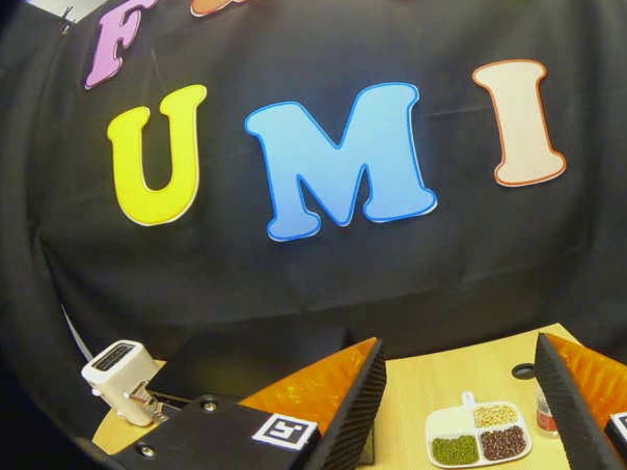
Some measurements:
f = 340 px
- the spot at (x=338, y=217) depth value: 646 mm
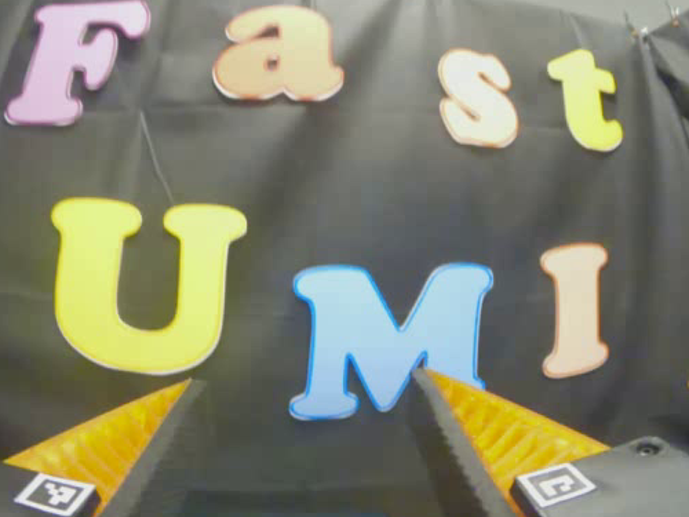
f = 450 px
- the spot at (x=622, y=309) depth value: 854 mm
